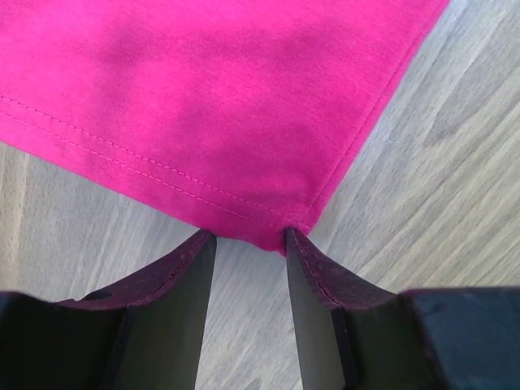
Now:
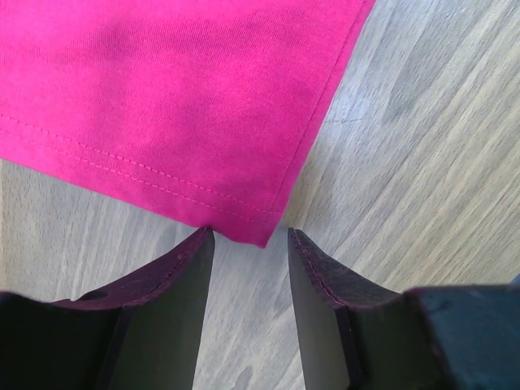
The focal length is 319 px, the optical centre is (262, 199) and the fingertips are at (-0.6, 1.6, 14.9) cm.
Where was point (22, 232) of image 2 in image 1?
[41, 230]
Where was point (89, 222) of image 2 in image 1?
[112, 224]
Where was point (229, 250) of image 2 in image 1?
[252, 262]
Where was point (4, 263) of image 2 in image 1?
[18, 259]
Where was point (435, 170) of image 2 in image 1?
[471, 195]
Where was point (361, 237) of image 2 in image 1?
[387, 257]
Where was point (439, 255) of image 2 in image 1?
[464, 280]
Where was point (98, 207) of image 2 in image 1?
[123, 210]
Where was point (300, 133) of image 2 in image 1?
[342, 151]
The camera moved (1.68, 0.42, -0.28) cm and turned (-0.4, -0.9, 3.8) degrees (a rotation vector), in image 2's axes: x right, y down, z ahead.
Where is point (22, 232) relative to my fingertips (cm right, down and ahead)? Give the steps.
Same point in image 1: (41, 230)
Lens distortion: small
Corrected for the turn = (41, 230) rotated by (0.4, 0.9, -3.8) degrees = (51, 242)
Disparity in x = 51 - 22 = 29 px
Pixels from centre = 51 - 262 = -211 px
Depth = (focal length * move right - pixels from centre * move ahead) / disparity = (319 * 1.68 - (-211) * (-0.28)) / 29 = (535.92 - 59.08) / 29 = 476.84 / 29 = 16.4 cm
Right of the camera: about -12.5 cm
Down from the camera: about 1.7 cm
Offset = (right, down, depth) - fingertips = (-12.5, 1.7, 16.4) - (-0.6, 1.6, 14.9) = (-11.9, 0.1, 1.5) cm
If I closed now, would that point be between the fingertips? no
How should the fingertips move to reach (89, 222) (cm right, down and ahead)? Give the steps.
Same point in image 1: (112, 224)
Lens distortion: small
Corrected for the turn = (112, 224) rotated by (0.4, 0.9, -3.8) degrees = (120, 231)
Disparity in x = 120 - 89 = 31 px
Pixels from centre = 120 - 262 = -142 px
Depth = (focal length * move right - pixels from centre * move ahead) / disparity = (319 * 1.68 - (-142) * (-0.28)) / 31 = (535.92 - 39.76) / 31 = 496.16 / 31 = 16.0 cm
Right of the camera = (x - centre x) * depth / focal length = (89 - 262) * 16.0 / 319 = -8.7 cm
Down from the camera = (y - centre y) * depth / focal length = (222 - 199) * 16.0 / 319 = 1.2 cm
Offset = (right, down, depth) - fingertips = (-8.7, 1.2, 16.0) - (-0.6, 1.6, 14.9) = (-8.1, -0.4, 1.1) cm
If I closed now, would that point be between the fingertips? no
